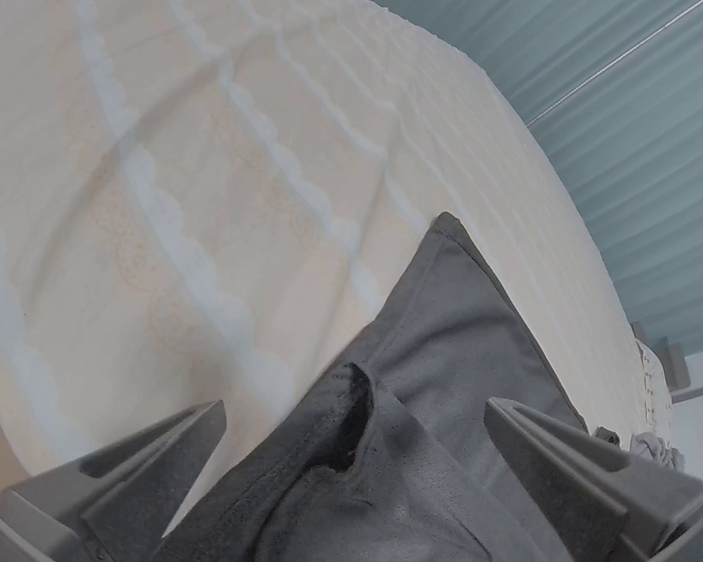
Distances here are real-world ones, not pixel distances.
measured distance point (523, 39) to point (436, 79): 1.171 metres.
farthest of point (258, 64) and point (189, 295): Point (258, 64).
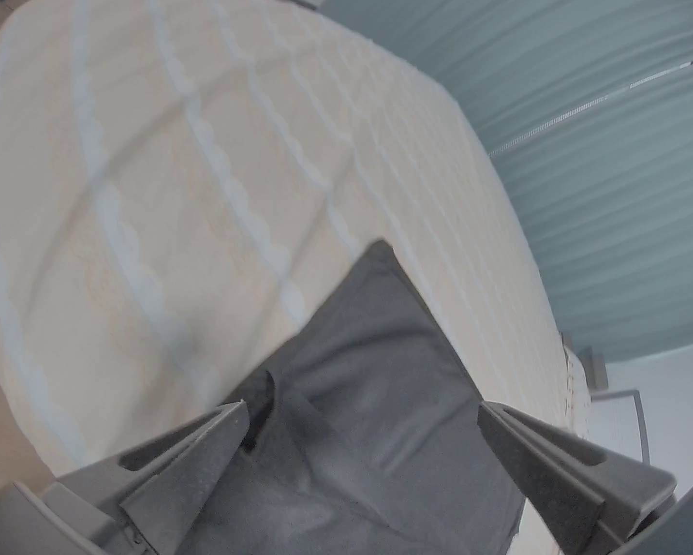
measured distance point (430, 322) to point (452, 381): 0.077 metres.
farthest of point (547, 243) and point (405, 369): Point (547, 243).
